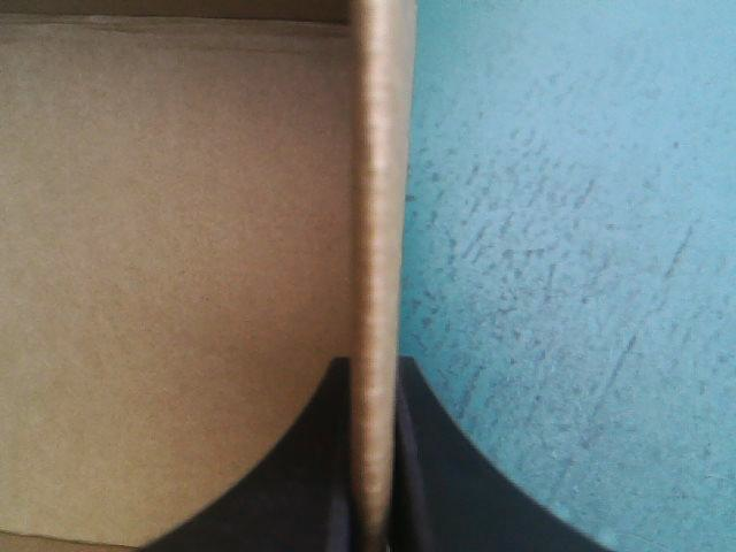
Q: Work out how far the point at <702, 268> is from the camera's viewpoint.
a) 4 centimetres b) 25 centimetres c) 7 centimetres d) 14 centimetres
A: b
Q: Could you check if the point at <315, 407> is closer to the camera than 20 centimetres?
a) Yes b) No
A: a
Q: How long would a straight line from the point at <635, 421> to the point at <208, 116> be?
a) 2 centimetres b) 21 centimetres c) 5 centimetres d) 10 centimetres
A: b
